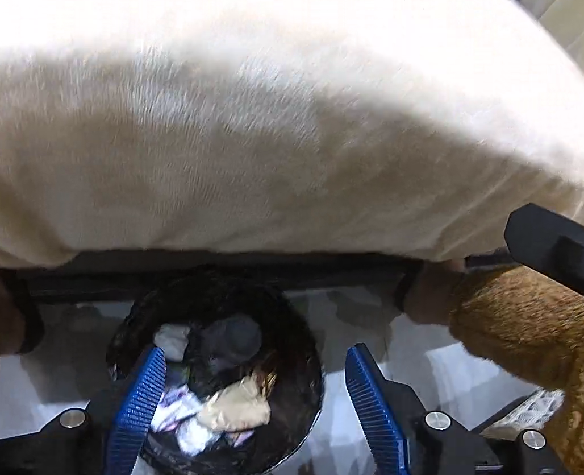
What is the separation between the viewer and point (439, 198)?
0.22 m

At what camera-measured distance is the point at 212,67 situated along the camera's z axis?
0.11m

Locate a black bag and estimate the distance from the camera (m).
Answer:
(302, 338), 0.410 m

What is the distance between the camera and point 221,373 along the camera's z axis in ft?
1.50

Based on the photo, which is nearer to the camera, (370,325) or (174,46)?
(174,46)

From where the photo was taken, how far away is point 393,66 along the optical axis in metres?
0.15

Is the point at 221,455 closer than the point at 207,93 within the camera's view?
No

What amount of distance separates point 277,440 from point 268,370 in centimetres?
10.8

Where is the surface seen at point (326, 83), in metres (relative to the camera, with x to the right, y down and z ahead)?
(0.015, -0.062, 0.132)

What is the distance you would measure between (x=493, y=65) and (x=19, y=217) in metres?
0.31

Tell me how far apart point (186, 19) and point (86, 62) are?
0.04m

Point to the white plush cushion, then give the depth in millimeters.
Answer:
(200, 82), 114 millimeters

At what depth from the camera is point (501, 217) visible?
272mm

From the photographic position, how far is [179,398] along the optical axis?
0.42 metres

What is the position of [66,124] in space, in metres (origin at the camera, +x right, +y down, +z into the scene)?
(-0.081, -0.043, 0.105)

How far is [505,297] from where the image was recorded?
33.8 cm

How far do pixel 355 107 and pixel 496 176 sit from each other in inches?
5.16

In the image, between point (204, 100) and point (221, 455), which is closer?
point (204, 100)

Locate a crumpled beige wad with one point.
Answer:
(237, 409)

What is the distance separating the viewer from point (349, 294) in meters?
0.62
